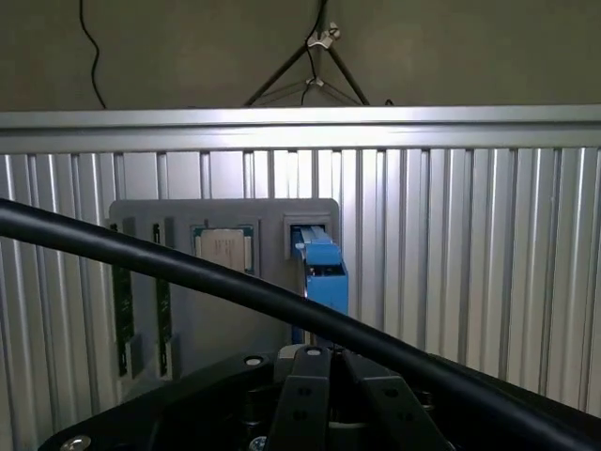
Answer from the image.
what depth is point (283, 42) at
[cm] Reply in plain English.
Its depth is about 114.1 cm.
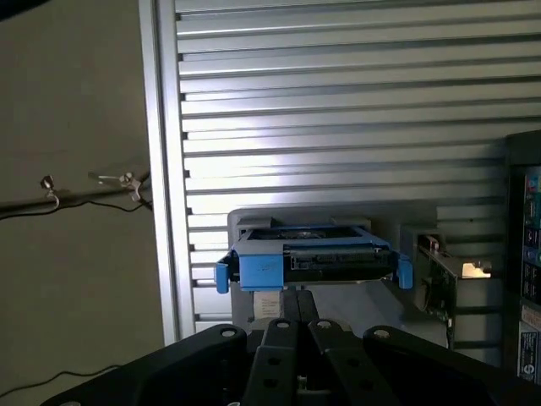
what depth is point (250, 49) at
[cm] Reply in plain English.
Its depth is about 34.0 cm.
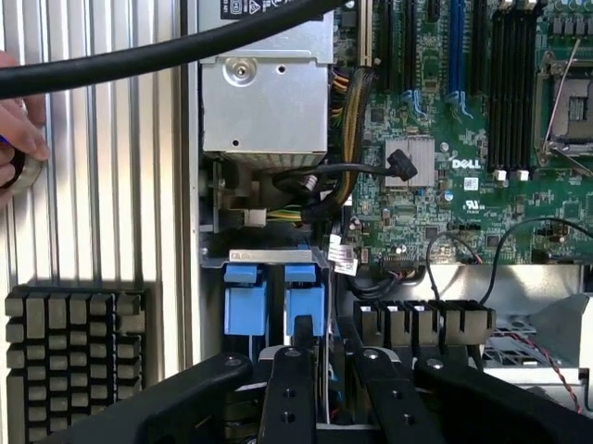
what depth is point (61, 301) at
[cm] Reply in plain English.
Its depth is about 32.5 cm.
